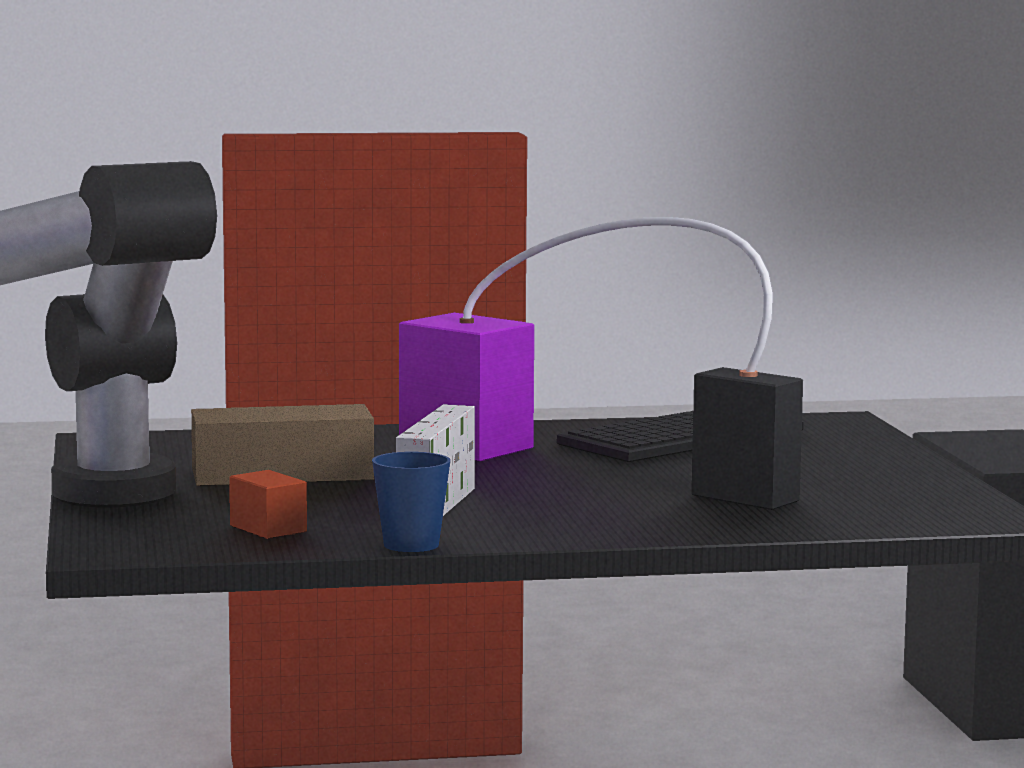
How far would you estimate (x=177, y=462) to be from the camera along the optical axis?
110.35 inches

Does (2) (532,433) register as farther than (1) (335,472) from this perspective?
Yes

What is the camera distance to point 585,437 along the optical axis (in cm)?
289.0

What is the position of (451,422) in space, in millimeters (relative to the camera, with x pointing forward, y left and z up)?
(2568, 65, -42)

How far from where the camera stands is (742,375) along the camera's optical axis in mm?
2610

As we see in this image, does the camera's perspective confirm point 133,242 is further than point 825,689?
No

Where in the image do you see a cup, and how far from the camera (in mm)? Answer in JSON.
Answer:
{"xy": [411, 498], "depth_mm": 2383}

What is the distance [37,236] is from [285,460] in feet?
1.283

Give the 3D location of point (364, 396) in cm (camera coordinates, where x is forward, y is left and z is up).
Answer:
(401.8, 24.9, -2.1)

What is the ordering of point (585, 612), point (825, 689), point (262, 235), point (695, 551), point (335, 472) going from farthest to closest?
point (585, 612)
point (825, 689)
point (262, 235)
point (335, 472)
point (695, 551)

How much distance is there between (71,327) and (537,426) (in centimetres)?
70.2

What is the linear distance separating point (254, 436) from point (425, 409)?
0.257 m

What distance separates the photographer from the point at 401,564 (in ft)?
7.820

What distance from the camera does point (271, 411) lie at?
8.986 ft

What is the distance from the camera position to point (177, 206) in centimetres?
245.5

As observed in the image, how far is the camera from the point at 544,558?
240.8cm

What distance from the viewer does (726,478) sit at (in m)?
2.621

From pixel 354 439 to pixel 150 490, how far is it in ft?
0.819
